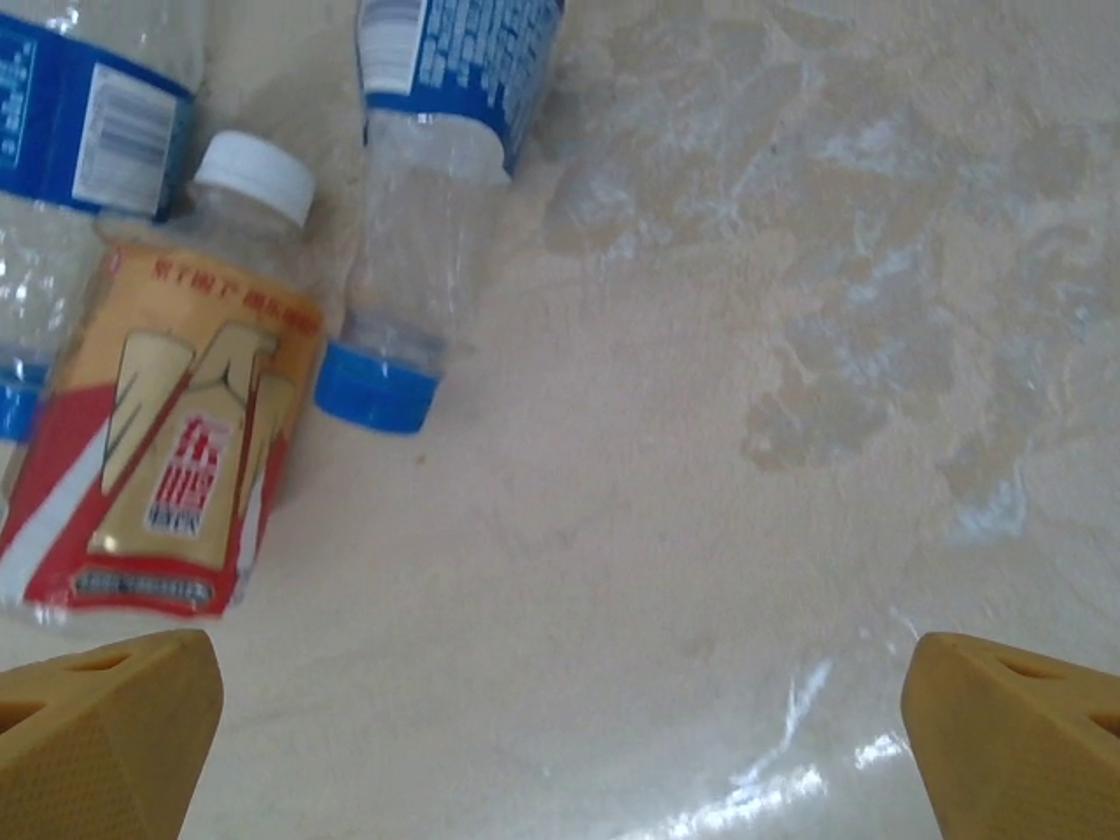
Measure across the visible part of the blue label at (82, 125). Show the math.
True size ≈ 4.0 cm
Edges: (65, 205), (100, 49)
Apparent size = √((100 - 65)² + (205 - 49)²) = 160 px
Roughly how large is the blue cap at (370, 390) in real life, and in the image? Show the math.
True size ≈ 2.8 cm
Edges: (321, 374), (427, 410)
Apparent size = √((427 - 321)² + (410 - 374)²) = 112 px
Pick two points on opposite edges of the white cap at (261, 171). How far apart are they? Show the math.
True size ≈ 1.5 cm
Edges: (251, 196), (272, 146)
Apparent size = √((272 - 251)² + (196 - 146)²) = 54 px
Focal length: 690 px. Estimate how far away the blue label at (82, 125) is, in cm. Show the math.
Depth = focal length × true size / apparent size = 690 × 4.0 / 160 = 17.2 cm
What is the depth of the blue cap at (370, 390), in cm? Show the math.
Depth = focal length × true size / apparent size = 690 × 2.8 / 112 = 17.2 cm
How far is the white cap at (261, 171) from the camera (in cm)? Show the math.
Depth = focal length × true size / apparent size = 690 × 1.5 / 54 = 19.2 cm
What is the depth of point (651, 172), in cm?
19.2
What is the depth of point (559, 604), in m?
0.205
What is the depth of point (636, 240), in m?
0.194
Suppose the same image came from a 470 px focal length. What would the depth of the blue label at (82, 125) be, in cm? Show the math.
Depth = focal length × true size / apparent size = 470 × 4.0 / 160 = 11.8 cm
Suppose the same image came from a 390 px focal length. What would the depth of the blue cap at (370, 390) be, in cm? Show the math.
Depth = focal length × true size / apparent size = 390 × 2.8 / 112 = 9.8 cm
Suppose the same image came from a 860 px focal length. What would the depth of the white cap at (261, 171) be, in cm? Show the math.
Depth = focal length × true size / apparent size = 860 × 1.5 / 54 = 23.9 cm
